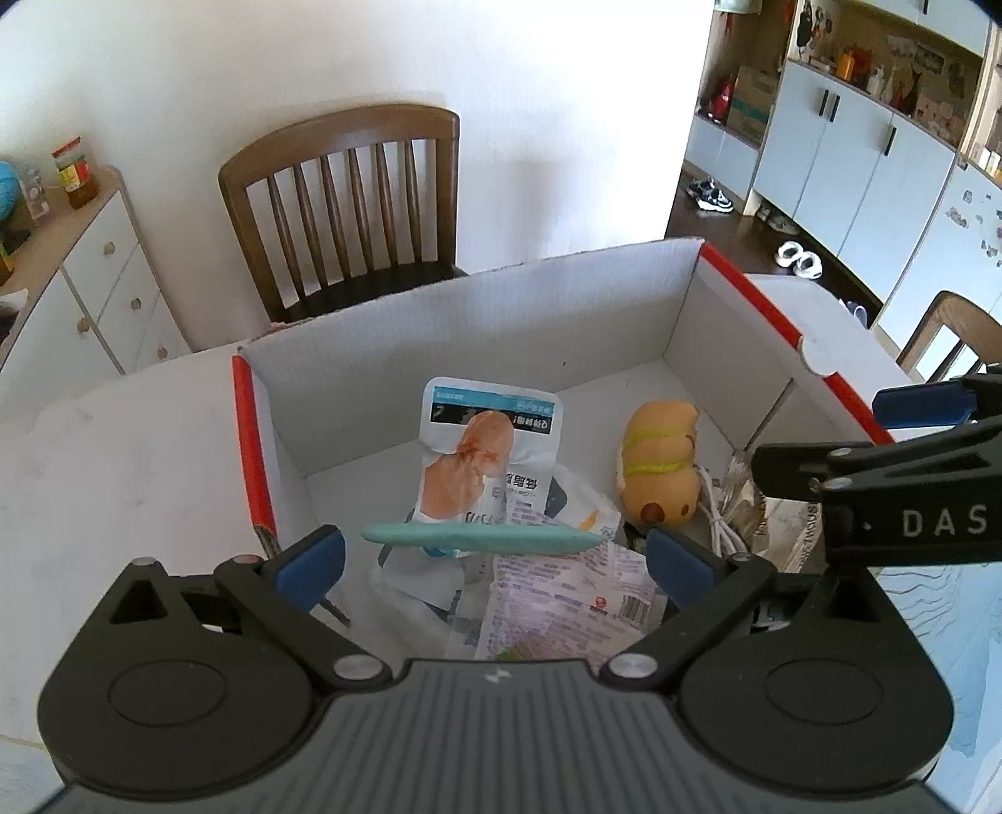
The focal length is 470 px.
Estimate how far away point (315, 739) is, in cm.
4.3
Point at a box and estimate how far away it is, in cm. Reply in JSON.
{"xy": [753, 89], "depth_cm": 173.1}
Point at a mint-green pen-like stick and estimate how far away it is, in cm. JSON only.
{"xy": [485, 538], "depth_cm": 18.0}
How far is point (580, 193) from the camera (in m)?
1.030
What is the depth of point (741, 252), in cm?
194.4
